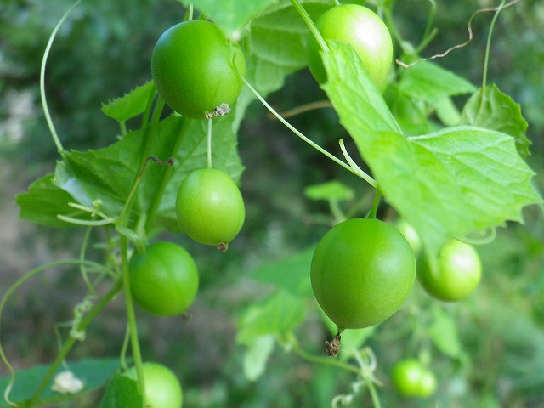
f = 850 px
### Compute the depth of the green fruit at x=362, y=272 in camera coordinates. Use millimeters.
About 173 mm from the camera.

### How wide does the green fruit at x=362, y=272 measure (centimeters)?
Approximately 2.1 cm.

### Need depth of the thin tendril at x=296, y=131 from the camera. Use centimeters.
18.1 cm, roughly.

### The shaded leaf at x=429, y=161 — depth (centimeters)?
Roughly 16.1 cm from the viewpoint.

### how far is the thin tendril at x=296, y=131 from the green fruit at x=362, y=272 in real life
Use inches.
My estimate is 1.3 in.

